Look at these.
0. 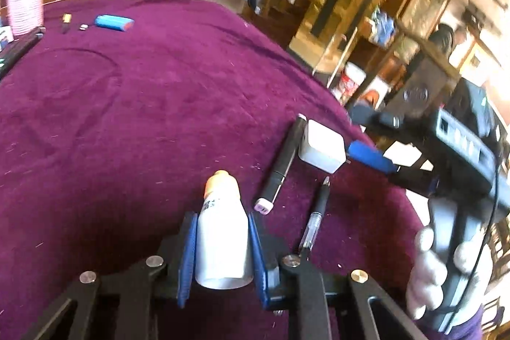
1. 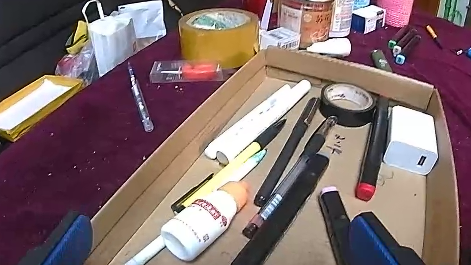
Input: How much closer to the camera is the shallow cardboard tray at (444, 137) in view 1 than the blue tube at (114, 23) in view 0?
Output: 106 mm
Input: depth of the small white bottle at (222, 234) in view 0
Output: 97 mm
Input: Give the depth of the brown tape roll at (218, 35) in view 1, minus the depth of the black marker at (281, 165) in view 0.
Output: 154 mm
